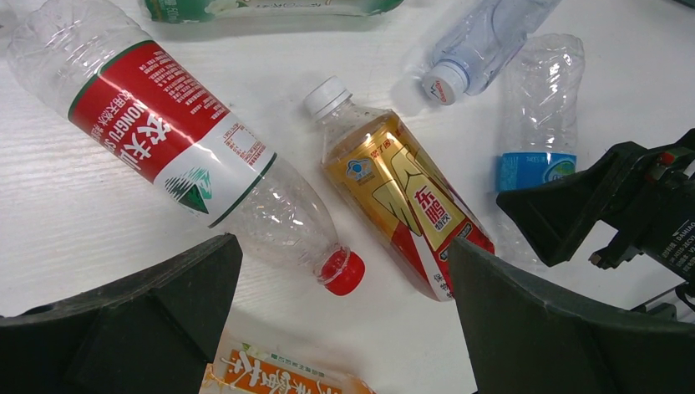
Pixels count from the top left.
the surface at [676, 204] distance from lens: 22 centimeters
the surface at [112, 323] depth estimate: 7 centimeters
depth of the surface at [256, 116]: 26 centimeters
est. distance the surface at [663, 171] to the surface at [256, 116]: 27 centimeters
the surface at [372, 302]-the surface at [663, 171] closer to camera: the surface at [663, 171]
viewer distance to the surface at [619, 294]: 45 centimeters
